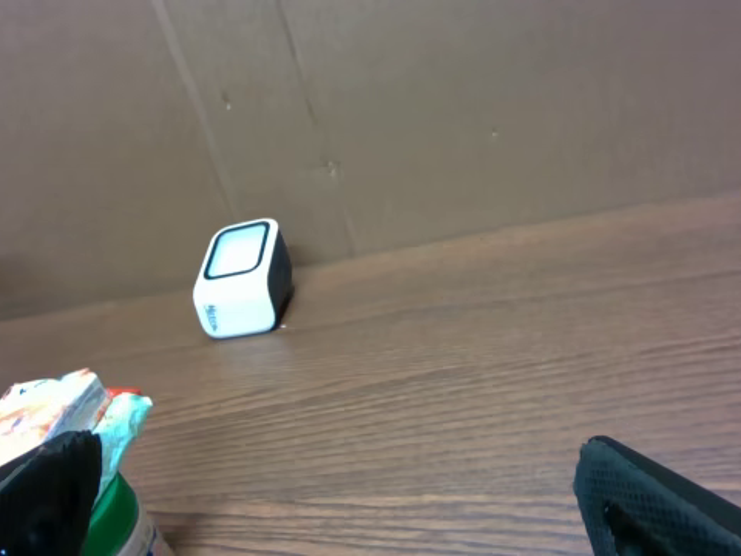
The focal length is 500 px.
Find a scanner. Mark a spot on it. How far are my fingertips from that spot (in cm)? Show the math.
Where the fingertips would meet: pixel (338, 459), depth ≈ 9.5 cm
Scanner: pixel (241, 278), depth ≈ 53.1 cm
Ahead = object depth − fingertip depth = 53.1 − 9.5 = 43.6 cm
Right of the fingertips ≈ -10.4 cm
Down from the fingertips ≈ -3.2 cm
Total distance = √(ahead² + right² + down²) = √(43.6² + (-10.4)² + (-3.2)²) = 44.9 cm
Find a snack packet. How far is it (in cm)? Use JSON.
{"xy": [34, 425], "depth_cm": 24.4}
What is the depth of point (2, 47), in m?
0.632
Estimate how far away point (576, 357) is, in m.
0.374
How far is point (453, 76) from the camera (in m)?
0.536
